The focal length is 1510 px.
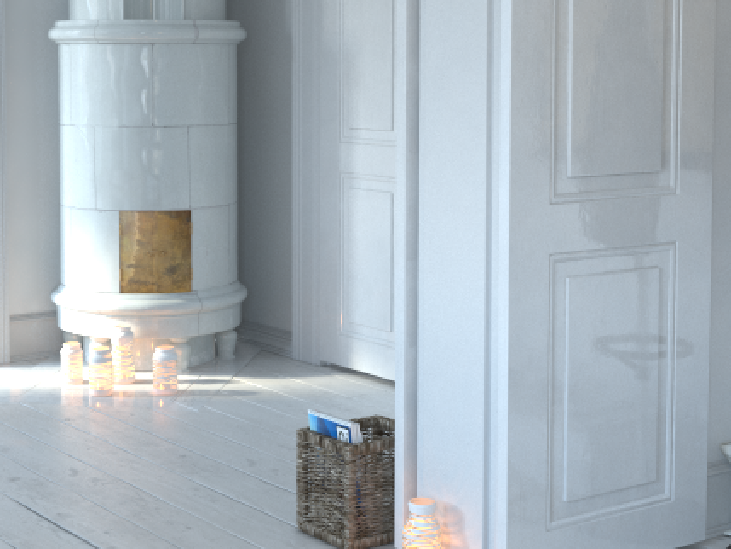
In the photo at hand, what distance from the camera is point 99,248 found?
5.68m

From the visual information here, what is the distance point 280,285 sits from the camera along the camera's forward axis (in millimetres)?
6236

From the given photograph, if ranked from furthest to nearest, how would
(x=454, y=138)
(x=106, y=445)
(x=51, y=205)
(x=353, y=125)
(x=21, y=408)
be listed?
(x=51, y=205) → (x=353, y=125) → (x=21, y=408) → (x=106, y=445) → (x=454, y=138)

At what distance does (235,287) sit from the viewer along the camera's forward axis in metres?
5.96

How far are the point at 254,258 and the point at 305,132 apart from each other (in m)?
0.72

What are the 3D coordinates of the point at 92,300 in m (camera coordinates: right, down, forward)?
(-1.03, 0.10, 5.70)

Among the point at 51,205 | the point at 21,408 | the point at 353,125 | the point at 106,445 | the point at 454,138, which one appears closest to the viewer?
the point at 454,138

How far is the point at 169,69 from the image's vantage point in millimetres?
5584

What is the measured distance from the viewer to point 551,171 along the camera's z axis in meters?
3.37

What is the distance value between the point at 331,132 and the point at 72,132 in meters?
0.99

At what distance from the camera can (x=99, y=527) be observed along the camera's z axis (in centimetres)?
390

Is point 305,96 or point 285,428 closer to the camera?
point 285,428

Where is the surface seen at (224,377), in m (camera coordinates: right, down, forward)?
(-0.53, 0.39, 5.71)

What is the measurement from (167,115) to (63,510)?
1.99 m

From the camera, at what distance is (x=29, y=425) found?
4960 millimetres

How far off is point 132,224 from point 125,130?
354mm

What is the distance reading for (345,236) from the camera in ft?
19.0

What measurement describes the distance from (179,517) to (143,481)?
359 millimetres

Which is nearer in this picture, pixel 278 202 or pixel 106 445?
pixel 106 445

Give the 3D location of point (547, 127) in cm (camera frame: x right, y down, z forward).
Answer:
(40, -33, 335)

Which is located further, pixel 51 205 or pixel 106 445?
pixel 51 205

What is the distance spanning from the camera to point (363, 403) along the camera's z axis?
5340 millimetres

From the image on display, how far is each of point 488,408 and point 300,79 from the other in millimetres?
2715
